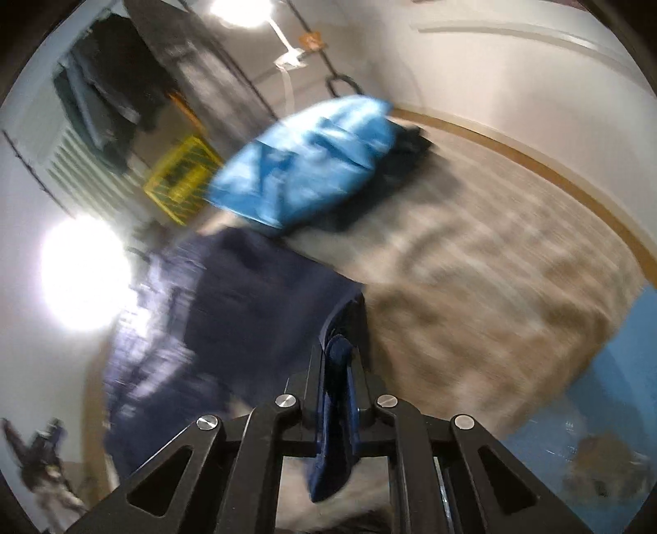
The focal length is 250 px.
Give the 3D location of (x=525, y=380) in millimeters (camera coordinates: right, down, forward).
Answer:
(169, 82, 158)

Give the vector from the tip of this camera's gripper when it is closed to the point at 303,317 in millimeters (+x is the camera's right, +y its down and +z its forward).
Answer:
(-29, 0, 151)

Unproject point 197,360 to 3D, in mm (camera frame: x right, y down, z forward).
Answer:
(-187, 107, 319)

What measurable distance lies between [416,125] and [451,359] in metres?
0.408

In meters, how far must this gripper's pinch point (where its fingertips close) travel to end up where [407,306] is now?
0.142

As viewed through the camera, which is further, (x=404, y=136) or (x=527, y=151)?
(x=527, y=151)

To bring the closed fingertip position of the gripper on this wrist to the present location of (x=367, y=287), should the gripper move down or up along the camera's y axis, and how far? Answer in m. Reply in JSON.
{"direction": "up", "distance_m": 0.034}

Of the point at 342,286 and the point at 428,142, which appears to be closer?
the point at 342,286

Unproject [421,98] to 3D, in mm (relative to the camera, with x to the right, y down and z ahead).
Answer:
(455, -907, 937)

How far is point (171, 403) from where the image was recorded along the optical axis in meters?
0.293

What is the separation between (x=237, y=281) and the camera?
37.1 cm

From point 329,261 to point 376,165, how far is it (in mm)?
170

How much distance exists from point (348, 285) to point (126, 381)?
0.532 m

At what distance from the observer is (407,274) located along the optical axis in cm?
26.6

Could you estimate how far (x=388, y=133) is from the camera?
1.136 ft

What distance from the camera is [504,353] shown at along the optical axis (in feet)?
0.582

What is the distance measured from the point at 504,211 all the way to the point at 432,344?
192mm

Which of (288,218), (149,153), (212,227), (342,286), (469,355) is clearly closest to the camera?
(469,355)

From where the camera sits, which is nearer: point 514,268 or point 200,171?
point 514,268

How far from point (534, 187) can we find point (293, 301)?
36.7cm

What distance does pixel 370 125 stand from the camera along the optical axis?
1.161 ft

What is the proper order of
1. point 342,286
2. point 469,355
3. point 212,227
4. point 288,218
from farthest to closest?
point 212,227, point 288,218, point 342,286, point 469,355

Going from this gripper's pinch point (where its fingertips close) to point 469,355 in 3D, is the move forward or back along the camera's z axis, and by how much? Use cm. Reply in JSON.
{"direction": "forward", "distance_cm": 6.5}

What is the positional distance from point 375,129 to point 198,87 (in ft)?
2.553

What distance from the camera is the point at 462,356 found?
197 mm

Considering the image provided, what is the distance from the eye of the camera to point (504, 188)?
26.6 cm

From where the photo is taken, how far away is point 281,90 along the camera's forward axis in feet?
3.628
